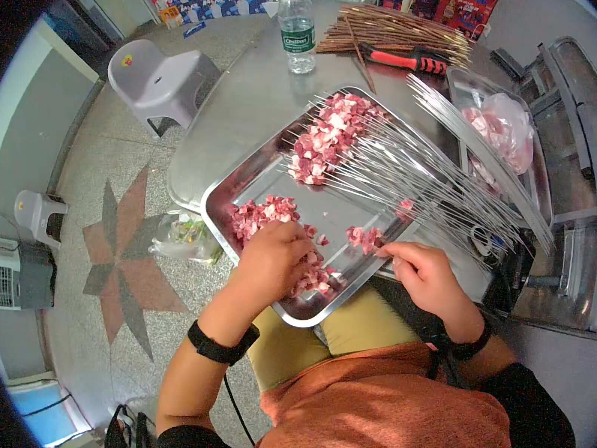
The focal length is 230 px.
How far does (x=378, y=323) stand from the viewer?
0.377 m

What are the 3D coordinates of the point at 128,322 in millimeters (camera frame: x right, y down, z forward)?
(-966, 533, 938)

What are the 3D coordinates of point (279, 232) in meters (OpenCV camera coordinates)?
(-0.022, 0.009, 0.271)

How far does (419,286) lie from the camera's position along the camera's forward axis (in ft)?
0.721

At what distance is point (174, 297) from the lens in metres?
0.931

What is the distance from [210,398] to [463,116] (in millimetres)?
587

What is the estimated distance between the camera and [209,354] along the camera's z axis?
21.2 centimetres

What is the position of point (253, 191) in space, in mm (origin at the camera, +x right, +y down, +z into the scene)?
(-76, -54, 378)

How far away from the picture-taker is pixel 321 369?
14.07 inches

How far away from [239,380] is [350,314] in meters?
0.729

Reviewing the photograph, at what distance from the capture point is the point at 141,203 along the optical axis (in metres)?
1.019

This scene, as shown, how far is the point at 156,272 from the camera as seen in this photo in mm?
949

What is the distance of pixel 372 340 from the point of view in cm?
37.0

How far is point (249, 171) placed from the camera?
39.3 cm

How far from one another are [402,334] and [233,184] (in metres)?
0.410
